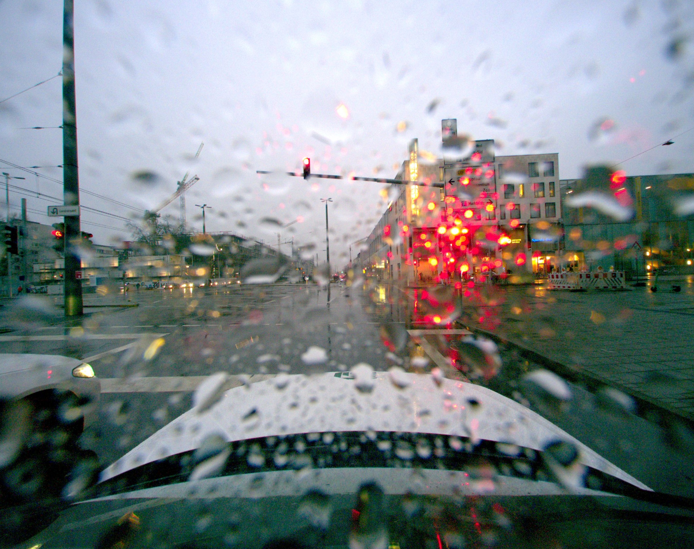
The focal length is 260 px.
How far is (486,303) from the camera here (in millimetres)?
11252

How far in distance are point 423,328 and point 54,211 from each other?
1420cm

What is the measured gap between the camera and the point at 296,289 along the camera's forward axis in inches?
1546

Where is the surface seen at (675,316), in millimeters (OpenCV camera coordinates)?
(8377, 1117, 6728)

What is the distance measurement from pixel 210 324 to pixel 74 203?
25.8 feet

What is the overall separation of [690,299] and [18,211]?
2429 centimetres

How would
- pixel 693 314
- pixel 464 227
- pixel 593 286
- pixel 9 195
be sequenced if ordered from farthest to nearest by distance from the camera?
pixel 464 227, pixel 593 286, pixel 9 195, pixel 693 314

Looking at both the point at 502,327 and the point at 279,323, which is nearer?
the point at 502,327

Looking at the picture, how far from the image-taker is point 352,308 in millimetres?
11493

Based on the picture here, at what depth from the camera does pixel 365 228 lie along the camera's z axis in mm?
56280

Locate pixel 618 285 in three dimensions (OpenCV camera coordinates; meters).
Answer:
(14.93, 0.68, 14.52)

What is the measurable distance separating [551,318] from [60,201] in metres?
17.4

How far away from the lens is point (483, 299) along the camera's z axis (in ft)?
41.7

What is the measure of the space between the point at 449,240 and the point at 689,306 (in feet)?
23.9

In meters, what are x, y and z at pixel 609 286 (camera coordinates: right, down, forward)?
(14.52, 0.75, 14.64)

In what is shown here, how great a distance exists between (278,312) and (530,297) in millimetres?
11706

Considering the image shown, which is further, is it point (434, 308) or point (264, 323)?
point (434, 308)

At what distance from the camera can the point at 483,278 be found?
25427mm

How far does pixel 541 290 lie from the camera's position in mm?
16323

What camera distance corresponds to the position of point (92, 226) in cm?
1043

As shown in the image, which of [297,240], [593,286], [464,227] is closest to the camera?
[593,286]

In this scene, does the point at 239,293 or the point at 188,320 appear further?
the point at 239,293

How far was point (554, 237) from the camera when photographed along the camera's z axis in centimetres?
2485
